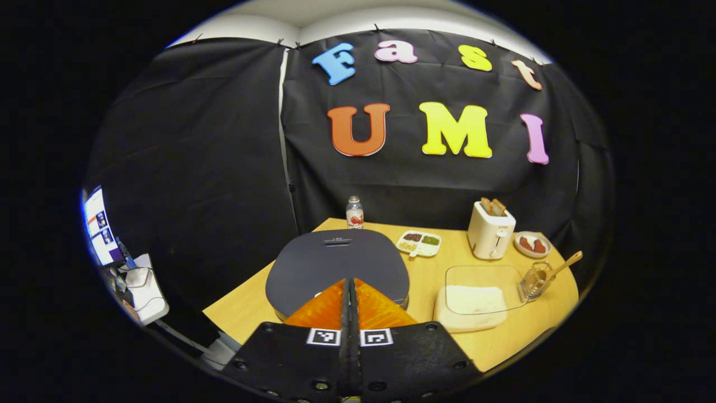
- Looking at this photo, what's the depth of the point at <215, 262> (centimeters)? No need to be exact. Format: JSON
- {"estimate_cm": 65}
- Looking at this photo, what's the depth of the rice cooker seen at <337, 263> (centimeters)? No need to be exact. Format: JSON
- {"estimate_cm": 26}
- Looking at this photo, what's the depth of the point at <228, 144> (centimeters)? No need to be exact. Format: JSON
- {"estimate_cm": 66}
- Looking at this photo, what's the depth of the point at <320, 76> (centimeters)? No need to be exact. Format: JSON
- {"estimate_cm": 73}
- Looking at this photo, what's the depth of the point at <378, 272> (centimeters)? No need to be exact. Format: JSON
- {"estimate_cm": 24}
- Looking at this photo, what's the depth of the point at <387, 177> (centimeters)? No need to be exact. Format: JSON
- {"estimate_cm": 80}
